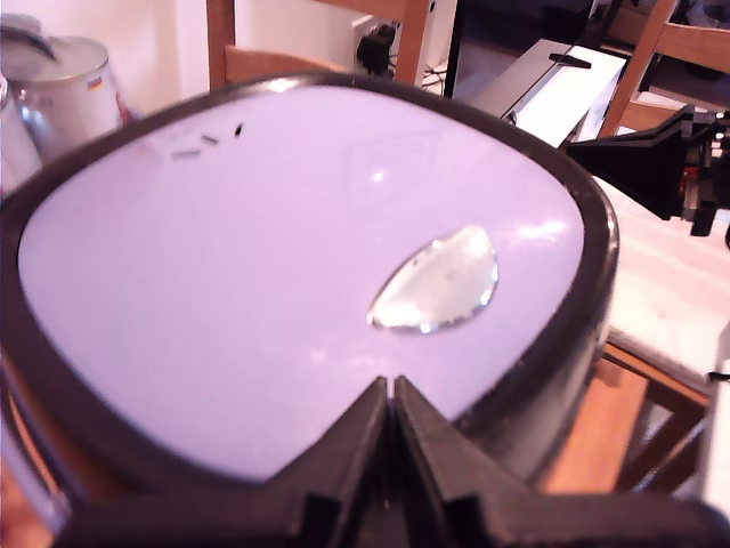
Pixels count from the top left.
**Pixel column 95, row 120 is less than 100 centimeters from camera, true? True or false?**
True

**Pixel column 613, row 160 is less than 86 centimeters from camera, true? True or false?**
True

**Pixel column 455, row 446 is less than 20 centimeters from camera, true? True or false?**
True

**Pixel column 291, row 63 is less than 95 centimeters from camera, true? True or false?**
True

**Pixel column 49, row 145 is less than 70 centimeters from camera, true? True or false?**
True

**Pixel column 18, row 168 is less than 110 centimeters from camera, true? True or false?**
True

